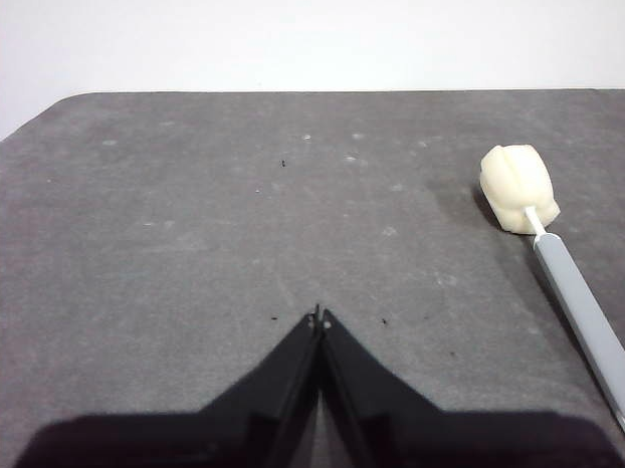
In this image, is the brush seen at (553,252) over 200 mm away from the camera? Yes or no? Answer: yes
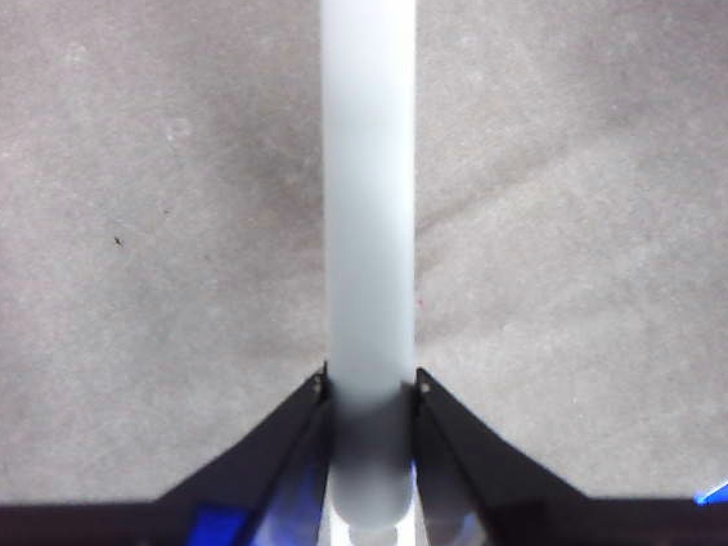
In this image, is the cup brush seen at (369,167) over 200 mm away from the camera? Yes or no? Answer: no
